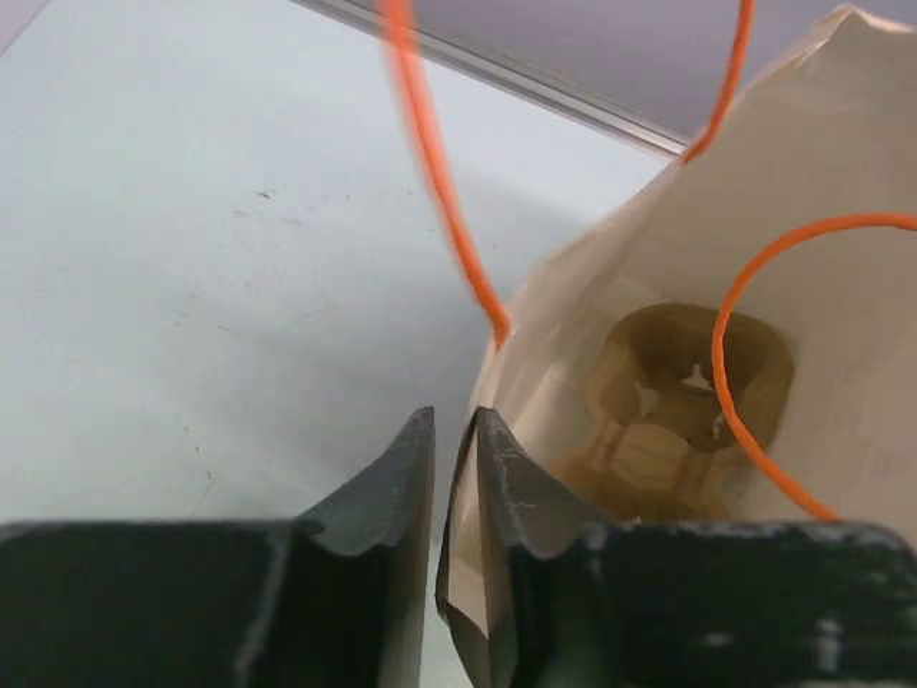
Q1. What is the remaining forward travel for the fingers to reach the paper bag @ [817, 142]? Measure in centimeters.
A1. Around 12.2 cm.

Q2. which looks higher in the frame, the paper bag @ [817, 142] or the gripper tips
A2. The paper bag @ [817, 142].

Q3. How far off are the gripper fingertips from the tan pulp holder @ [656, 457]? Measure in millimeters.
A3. Around 201 mm.

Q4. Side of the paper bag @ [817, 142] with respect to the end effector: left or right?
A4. Right.

